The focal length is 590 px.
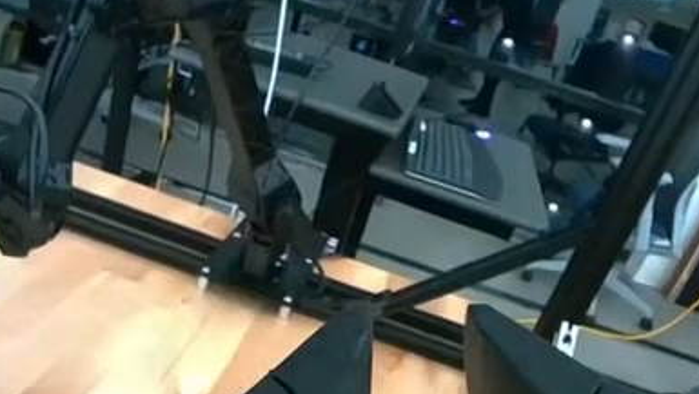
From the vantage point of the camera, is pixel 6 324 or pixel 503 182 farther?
pixel 503 182

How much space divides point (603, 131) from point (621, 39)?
557mm

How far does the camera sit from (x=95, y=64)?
0.475 metres

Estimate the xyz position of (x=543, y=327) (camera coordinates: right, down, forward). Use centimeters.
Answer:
(23.4, 15.8, 69.5)

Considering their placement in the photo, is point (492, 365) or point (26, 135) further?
point (26, 135)

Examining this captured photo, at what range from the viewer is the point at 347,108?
3.633ft

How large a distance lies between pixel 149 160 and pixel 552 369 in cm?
307.3

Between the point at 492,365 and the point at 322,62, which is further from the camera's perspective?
the point at 322,62

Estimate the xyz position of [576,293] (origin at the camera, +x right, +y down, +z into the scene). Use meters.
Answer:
(0.259, 0.110, 0.659)

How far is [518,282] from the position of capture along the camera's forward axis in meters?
3.023

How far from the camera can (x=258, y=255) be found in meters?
0.723

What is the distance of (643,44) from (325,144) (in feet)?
10.029

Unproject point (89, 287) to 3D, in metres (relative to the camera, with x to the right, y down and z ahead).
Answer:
(-0.294, 0.103, 0.664)

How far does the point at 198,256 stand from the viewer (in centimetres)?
76.6

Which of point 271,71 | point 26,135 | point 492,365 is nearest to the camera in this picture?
point 492,365

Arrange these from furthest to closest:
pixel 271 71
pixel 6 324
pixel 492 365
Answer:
pixel 271 71 → pixel 6 324 → pixel 492 365

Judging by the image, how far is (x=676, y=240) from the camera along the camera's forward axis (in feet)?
10.138

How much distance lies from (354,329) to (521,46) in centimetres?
378.2

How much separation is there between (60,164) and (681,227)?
3224mm

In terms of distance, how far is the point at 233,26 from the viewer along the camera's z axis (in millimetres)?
528

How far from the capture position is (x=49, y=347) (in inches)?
22.25

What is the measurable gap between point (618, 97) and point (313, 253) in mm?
3384

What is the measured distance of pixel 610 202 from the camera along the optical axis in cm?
62.1
